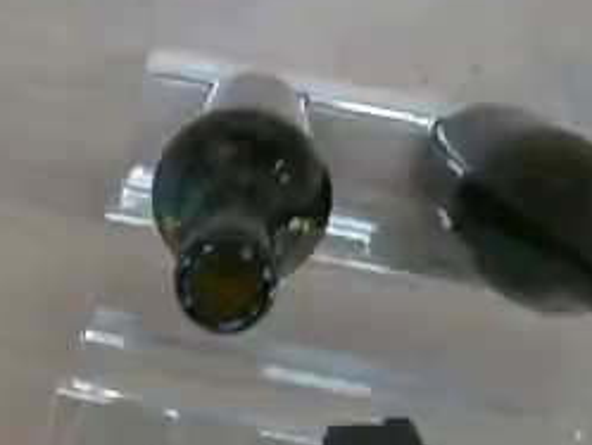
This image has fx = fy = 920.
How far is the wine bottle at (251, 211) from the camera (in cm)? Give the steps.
Real size ≈ 6.9 cm
Endpoints: (171, 139), (305, 260)
Size in pixels = √((305 - 171)² + (260 - 139)²) = 181 px
Distance = focal length × real size / size in pixels = 920 × 6.9 / 181 = 35.1 cm
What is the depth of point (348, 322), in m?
0.601
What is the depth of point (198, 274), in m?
0.248
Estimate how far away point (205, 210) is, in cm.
32.0
